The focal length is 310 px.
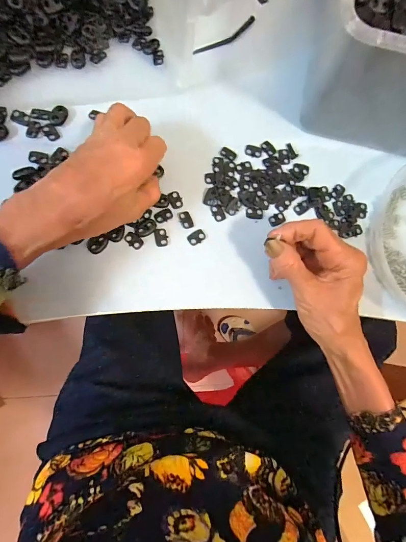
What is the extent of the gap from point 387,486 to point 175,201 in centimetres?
33.3

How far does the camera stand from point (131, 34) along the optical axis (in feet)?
1.092

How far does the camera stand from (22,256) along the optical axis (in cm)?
22.2

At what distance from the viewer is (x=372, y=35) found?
8.26 inches

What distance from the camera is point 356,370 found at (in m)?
0.277

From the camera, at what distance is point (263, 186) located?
33.3 cm

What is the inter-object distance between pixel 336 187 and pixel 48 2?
34.6 cm

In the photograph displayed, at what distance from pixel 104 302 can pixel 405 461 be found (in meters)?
0.304

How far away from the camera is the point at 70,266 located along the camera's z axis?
0.290m

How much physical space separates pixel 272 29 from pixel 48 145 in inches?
11.24

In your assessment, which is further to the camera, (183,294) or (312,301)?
(183,294)

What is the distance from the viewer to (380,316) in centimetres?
33.2

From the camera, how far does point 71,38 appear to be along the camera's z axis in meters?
0.317

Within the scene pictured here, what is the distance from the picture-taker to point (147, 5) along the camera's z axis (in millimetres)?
329

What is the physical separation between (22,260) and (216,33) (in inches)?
12.90

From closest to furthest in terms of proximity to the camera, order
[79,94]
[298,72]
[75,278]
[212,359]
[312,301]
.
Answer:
[312,301] → [75,278] → [79,94] → [298,72] → [212,359]

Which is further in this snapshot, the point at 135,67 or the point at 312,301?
the point at 135,67

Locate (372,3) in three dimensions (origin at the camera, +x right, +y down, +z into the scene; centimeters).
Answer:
(15.8, -24.9, 28.7)

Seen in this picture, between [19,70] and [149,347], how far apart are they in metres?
0.350

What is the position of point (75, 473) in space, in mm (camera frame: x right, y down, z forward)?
(-135, 215, 327)

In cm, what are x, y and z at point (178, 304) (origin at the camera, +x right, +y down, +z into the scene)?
(-2.5, 3.4, 31.3)

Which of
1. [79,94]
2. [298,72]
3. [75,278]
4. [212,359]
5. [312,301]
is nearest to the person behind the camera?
[312,301]
